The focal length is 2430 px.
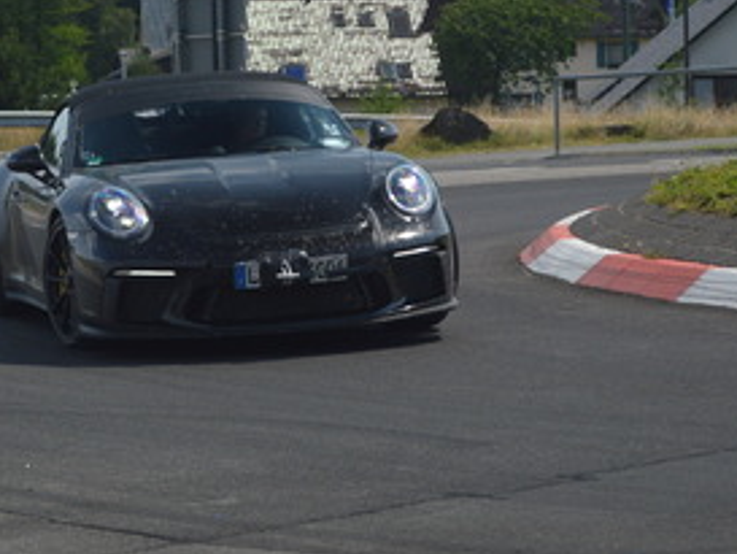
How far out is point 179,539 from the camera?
695 cm

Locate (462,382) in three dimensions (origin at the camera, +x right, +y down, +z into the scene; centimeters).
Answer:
(40, 45, 1037)

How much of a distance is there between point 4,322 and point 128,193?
86.1 inches

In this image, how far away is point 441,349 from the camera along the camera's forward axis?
11.6 metres

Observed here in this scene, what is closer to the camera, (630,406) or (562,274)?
(630,406)

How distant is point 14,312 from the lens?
1411 centimetres

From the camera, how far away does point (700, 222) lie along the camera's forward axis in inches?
598

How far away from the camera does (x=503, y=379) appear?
409 inches

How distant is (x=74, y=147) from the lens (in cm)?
1308

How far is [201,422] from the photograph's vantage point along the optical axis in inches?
371

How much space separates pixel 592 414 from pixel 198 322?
112 inches

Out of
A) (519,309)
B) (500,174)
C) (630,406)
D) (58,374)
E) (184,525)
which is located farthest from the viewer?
(500,174)

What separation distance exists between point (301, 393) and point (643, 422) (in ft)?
5.88

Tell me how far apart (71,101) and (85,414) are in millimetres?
4232

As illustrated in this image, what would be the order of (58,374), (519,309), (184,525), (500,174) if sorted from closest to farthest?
(184,525) < (58,374) < (519,309) < (500,174)

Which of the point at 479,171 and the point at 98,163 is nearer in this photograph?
the point at 98,163

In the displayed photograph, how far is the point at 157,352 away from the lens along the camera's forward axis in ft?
39.6

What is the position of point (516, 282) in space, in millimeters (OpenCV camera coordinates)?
(901, 33, 14816)

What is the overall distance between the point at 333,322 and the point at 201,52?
49.0 ft

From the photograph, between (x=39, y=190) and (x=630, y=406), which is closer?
(x=630, y=406)

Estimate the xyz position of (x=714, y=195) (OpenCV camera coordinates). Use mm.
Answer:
(2255, -528, 15964)

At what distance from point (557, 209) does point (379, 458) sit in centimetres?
1282

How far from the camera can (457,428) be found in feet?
29.6
